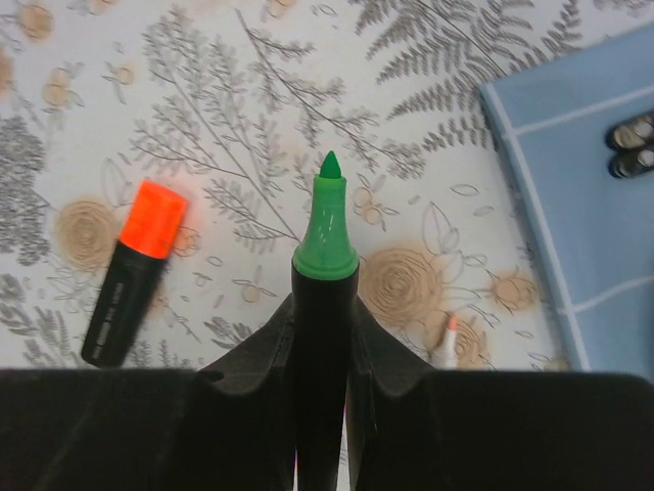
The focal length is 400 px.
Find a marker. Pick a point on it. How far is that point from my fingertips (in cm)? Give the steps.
Where the fingertips would meet: pixel (323, 301), depth: about 14.9 cm
Marker: pixel (146, 239), depth: about 20.0 cm
Ahead = object depth - fingertip depth = 20.0 - 14.9 = 5.1 cm
Right of the fingertips: about -8.9 cm
Down from the fingertips: about -2.4 cm
Straight-line distance = sqrt(ahead^2 + right^2 + down^2) = sqrt(5.1^2 + (-8.9)^2 + (-2.4)^2) = 10.5 cm
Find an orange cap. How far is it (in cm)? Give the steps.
Position in the image: (157, 212)
Opposite edges: (141, 253), (167, 189)
Span in pixels = sqrt((167 - 141)^2 + (253 - 189)^2) = 69 px
Physical span: about 3.5 cm
Distance from the camera = focal length * physical span / span in pixels = 400 * 3.5 / 69 = 20.3 cm
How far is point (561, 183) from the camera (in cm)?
17.8
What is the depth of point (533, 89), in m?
0.18
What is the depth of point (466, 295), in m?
0.20
